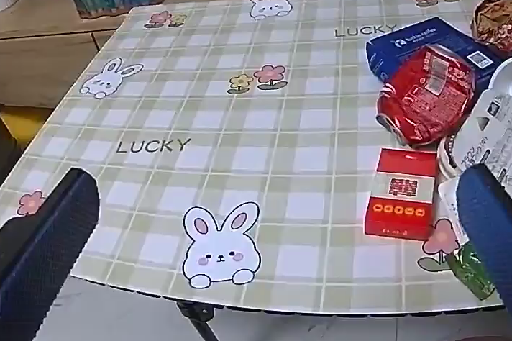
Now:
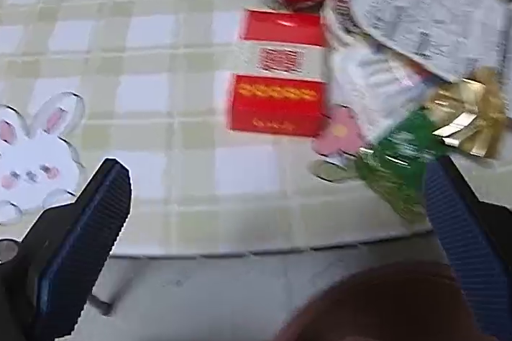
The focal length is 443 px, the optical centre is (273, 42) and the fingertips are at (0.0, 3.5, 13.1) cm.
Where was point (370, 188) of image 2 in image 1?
[457, 277]
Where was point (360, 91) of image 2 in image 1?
[457, 210]
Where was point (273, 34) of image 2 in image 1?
[400, 166]
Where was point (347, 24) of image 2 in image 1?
[452, 161]
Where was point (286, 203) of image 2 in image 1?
[400, 285]
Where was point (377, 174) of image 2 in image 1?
[463, 268]
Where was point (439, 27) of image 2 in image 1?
out of view
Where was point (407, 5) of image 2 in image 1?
[494, 149]
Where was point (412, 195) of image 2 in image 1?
[484, 283]
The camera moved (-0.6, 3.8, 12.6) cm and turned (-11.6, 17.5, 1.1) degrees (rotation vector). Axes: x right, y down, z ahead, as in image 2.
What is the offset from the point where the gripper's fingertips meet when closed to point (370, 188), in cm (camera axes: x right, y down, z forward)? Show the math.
Match in image 1: (457, 277)
Lens distortion: too large to triangulate
Depth ~ 23.9 cm
Right of the camera ~ 5.5 cm
Down from the camera ~ 8.4 cm
Offset = (right, down, depth) - fingertips = (5.5, 8.4, 23.9) - (0.0, 3.5, 13.1) = (5.5, 4.9, 10.8) cm
Between the fingers? no
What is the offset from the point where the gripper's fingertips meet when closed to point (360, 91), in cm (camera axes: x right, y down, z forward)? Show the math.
Match in image 1: (457, 210)
Lens distortion: too large to triangulate
Depth ~ 28.3 cm
Right of the camera = (x - centre x) * depth / focal length = (360 - 273) * 28.3 / 443 = 5.6 cm
Down from the camera = (y - centre y) * depth / focal length = (91 - 42) * 28.3 / 443 = 3.1 cm
Offset = (right, down, depth) - fingertips = (5.6, 3.1, 28.3) - (0.0, 3.5, 13.1) = (5.6, -0.4, 15.2) cm
Between the fingers? no
